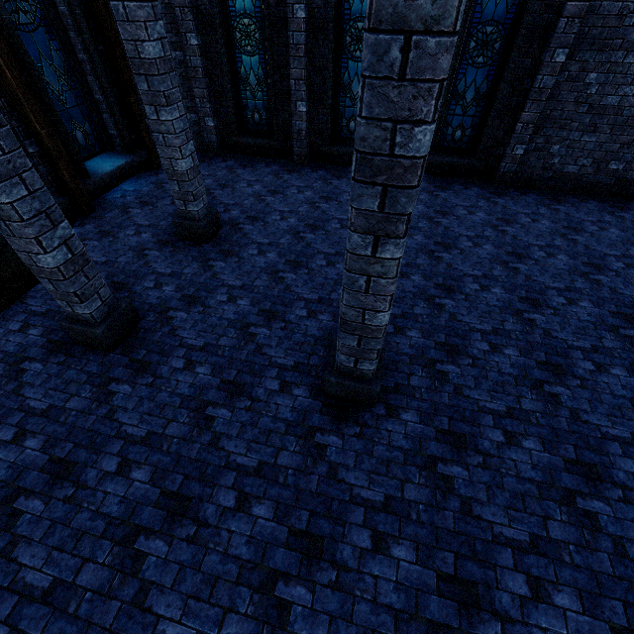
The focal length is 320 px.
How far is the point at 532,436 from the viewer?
404 cm

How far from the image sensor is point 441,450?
3.91 meters

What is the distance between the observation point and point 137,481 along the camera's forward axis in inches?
143

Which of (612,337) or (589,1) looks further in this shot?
(589,1)

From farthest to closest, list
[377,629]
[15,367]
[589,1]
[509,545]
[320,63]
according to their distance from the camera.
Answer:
[320,63] → [589,1] → [15,367] → [509,545] → [377,629]

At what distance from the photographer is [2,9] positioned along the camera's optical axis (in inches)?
221

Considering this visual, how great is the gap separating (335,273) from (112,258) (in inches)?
182

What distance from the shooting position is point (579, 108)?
7.61 m

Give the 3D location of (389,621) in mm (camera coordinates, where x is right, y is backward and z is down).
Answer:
(654, -2848, 2736)

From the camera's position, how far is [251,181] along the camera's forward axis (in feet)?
30.2

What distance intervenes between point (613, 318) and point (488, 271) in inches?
83.6

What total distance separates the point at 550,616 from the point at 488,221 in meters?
7.34

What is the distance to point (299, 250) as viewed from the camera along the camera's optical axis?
6.84 m

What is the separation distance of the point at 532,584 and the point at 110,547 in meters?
4.16

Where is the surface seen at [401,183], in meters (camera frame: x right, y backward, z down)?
(0.59, -2.22, -0.93)

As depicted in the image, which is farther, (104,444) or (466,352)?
(466,352)

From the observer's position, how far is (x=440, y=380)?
460 cm

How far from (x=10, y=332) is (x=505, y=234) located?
389 inches

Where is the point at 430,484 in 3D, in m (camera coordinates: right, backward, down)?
(1.30, -3.63, 1.93)

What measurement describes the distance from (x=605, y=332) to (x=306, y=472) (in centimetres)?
541

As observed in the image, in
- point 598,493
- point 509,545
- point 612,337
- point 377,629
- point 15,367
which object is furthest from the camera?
point 612,337

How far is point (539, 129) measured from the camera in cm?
807

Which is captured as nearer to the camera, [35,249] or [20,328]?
[35,249]
